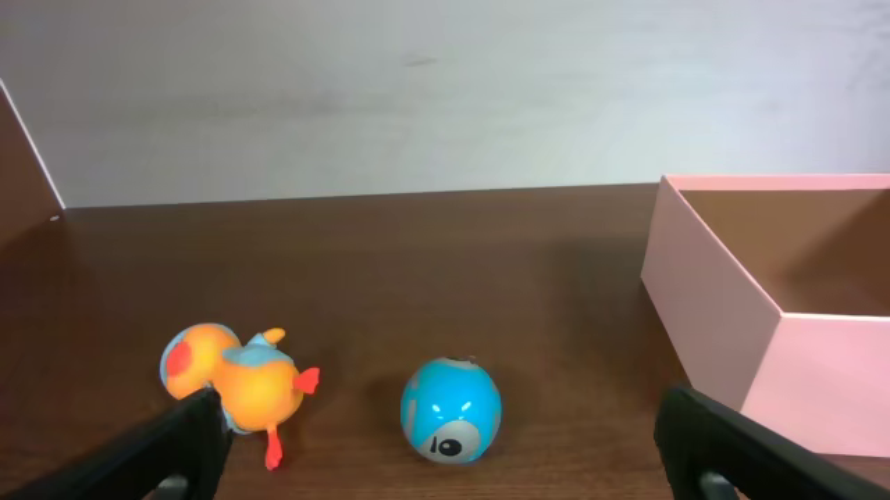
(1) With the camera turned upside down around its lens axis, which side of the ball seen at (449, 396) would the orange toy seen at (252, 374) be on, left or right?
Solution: Right
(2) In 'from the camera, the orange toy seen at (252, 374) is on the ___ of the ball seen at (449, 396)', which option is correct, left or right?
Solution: Left
